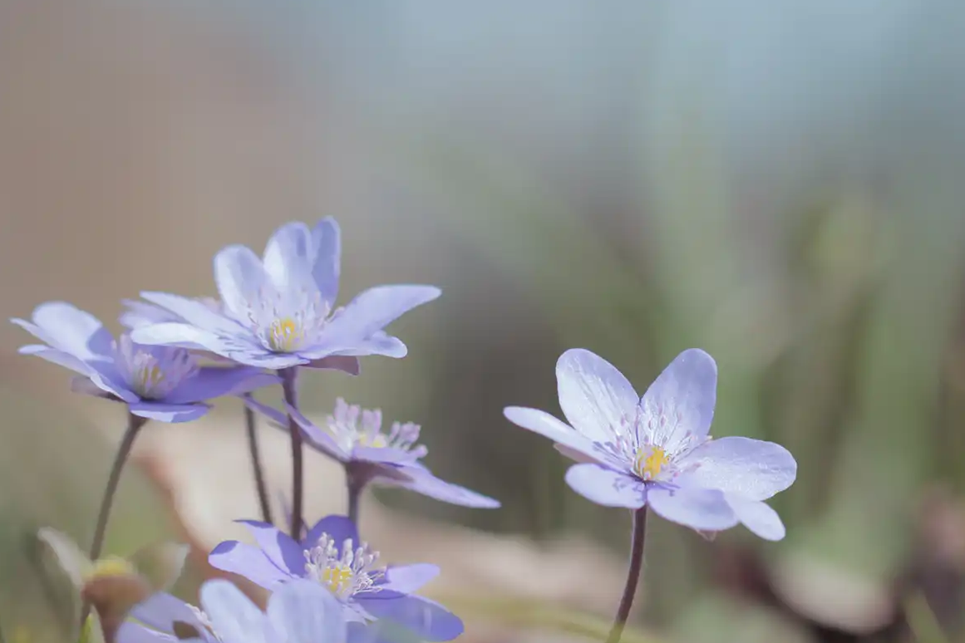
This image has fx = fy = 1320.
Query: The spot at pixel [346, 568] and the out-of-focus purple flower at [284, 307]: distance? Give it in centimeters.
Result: 2.3 cm
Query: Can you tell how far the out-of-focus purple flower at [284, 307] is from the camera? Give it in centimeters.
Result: 11.2 cm
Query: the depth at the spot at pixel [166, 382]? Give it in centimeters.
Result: 10.8 cm
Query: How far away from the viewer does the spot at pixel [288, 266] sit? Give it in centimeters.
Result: 11.5 cm
